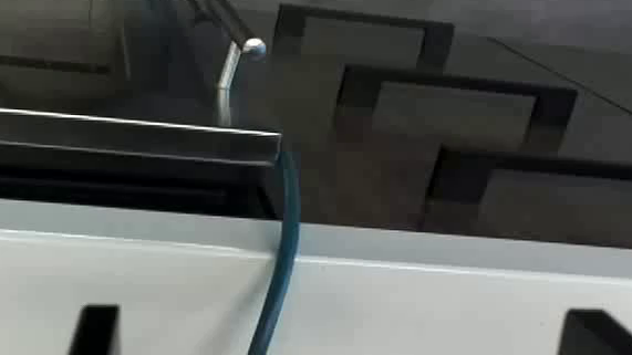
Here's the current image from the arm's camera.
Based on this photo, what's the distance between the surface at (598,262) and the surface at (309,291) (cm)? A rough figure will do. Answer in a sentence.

The distance from the surface at (598,262) to the surface at (309,291) is 16 cm.

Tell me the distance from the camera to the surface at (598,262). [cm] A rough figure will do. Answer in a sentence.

In camera coordinates, the surface at (598,262) has a depth of 46 cm.

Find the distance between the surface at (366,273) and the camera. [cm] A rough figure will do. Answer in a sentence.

The range from the camera to the surface at (366,273) is 41 cm.

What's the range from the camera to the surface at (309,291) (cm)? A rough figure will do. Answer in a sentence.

From the look of it, the surface at (309,291) is 41 cm from the camera.

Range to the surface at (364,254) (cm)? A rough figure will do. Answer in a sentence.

Seen from the camera, the surface at (364,254) lies at a depth of 41 cm.

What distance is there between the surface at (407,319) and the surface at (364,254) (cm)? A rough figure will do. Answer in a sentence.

The vector from the surface at (407,319) to the surface at (364,254) has a length of 4 cm.

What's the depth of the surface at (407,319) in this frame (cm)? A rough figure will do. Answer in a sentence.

The surface at (407,319) appears at a camera distance of 42 cm.

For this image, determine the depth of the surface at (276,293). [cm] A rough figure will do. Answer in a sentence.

The surface at (276,293) appears at a camera distance of 39 cm.

